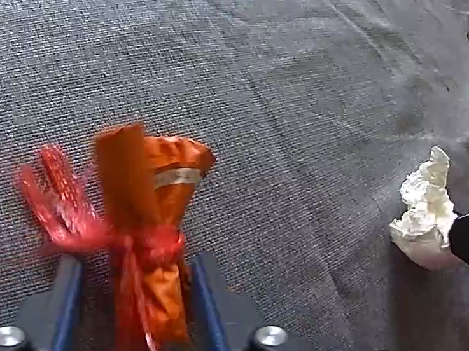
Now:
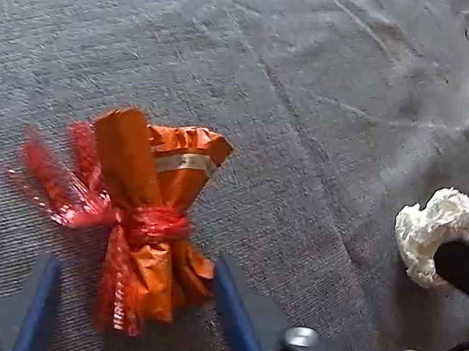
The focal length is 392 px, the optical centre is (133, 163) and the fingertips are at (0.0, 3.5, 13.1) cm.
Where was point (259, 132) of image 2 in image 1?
[240, 155]
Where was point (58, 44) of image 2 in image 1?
[20, 64]
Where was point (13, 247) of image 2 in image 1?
out of view
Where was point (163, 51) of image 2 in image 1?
[136, 68]
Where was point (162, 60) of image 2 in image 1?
[134, 78]
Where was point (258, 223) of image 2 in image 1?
[235, 257]
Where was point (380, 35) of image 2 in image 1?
[377, 42]
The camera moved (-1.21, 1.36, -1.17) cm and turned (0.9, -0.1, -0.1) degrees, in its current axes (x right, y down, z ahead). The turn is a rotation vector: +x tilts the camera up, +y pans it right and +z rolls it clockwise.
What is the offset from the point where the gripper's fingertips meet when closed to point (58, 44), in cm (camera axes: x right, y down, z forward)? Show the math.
Same point in image 1: (20, 64)
Lens distortion: small
With the camera's turn undone = (20, 64) rotated by (-0.9, 0.1, 0.1) degrees = (21, 70)
Disparity in x = 21 - 58 = -37 px
Pixels from centre = 21 - 133 = -112 px
Depth = (focal length * move right - pixels from centre * move ahead) / disparity = (392 * (-1.21) - (-112) * (-1.17)) / (-37) = (-474.32 - 131.04) / (-37) = -605.36 / (-37) = 16.4 cm
Right of the camera ~ -3.3 cm
Down from the camera ~ -5.2 cm
Offset = (right, down, depth) - fingertips = (-3.3, -5.2, 16.4) - (0.0, 3.5, 13.1) = (-3.3, -8.7, 3.3) cm
Is that point where the fingertips would close? no
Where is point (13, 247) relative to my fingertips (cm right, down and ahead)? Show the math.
Same point in image 1: out of view, so can't triangulate
Depth by eye ~ 13.0 cm
Right of the camera ~ -4.2 cm
Down from the camera ~ 2.9 cm
Offset = (right, down, depth) - fingertips = (-4.2, 2.9, 13.0) - (0.0, 3.5, 13.1) = (-4.2, -0.6, -0.1) cm
Is that point where the fingertips would close? maybe
